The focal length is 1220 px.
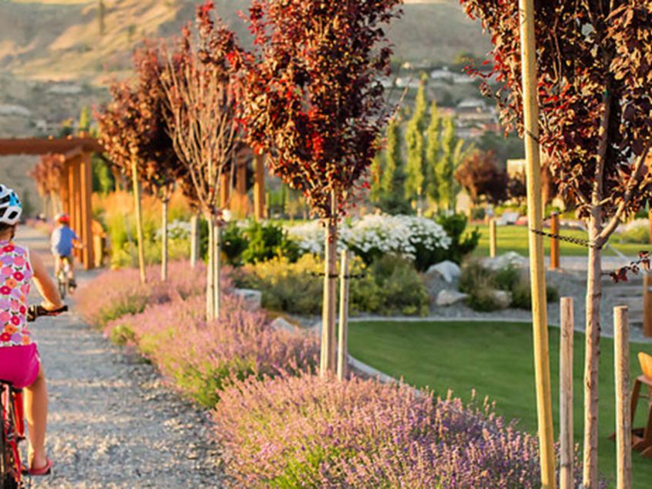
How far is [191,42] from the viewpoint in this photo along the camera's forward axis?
16697 millimetres

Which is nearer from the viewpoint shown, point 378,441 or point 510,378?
point 378,441

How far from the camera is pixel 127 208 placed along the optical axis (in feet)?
87.5

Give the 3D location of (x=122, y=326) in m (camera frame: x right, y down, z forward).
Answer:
(-2.30, 0.93, 14.08)

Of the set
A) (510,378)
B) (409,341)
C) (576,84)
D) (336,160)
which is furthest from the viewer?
(409,341)

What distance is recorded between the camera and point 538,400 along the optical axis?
5.38 meters

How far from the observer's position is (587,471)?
5.36 metres

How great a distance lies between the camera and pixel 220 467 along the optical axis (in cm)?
815

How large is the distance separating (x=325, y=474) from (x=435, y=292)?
13157mm

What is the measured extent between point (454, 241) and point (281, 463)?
15081 millimetres

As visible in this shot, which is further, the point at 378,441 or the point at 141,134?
the point at 141,134

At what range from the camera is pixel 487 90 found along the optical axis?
5.71 m

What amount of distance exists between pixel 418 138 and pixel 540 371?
4398 cm

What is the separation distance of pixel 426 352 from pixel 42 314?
9163 mm

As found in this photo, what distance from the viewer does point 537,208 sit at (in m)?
5.11

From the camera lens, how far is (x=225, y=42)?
1244 centimetres

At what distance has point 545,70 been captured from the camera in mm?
5452

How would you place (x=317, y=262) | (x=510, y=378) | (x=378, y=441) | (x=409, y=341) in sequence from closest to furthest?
(x=378, y=441) → (x=510, y=378) → (x=409, y=341) → (x=317, y=262)

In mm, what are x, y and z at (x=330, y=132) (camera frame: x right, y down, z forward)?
(33, -827, 9055)

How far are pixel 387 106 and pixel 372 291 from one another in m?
8.68

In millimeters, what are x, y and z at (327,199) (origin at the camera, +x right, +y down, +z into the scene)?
(11, -346, 9472)

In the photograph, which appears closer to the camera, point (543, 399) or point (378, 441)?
point (543, 399)

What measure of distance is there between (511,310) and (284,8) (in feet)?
35.1
